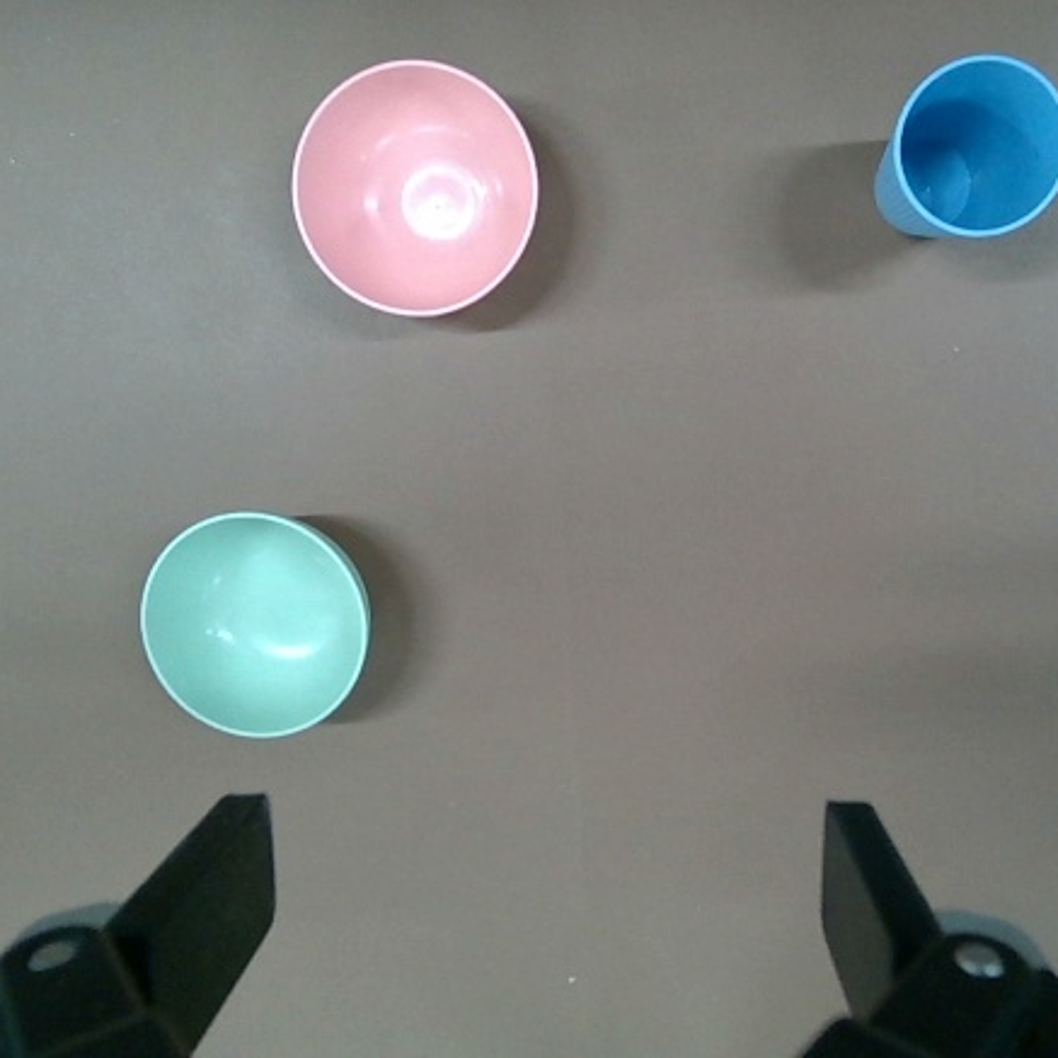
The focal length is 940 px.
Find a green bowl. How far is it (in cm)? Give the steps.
Position in the image: (255, 611)
Endpoints: (141, 625), (369, 625)
Size in the image = 369 - 141 = 228 px
Real size: about 13.1 cm
Depth = focal length * real size / size in the image = 940 * 13.1 / 228 = 54.0 cm
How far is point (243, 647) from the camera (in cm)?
58.9
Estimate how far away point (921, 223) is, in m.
0.477
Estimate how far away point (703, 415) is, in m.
0.563
